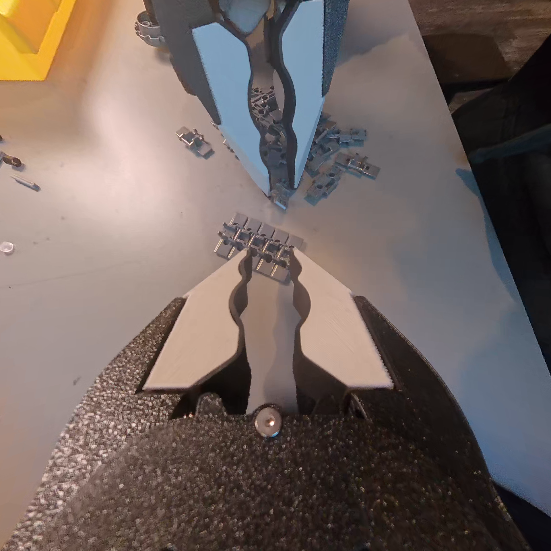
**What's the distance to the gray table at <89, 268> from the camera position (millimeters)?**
about 177 mm

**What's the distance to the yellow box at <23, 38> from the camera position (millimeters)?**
about 195 mm

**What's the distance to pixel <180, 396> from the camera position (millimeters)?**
about 61 mm

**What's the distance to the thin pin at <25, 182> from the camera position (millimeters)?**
about 193 mm

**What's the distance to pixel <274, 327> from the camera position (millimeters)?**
about 165 mm

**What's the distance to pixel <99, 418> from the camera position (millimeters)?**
about 56 mm

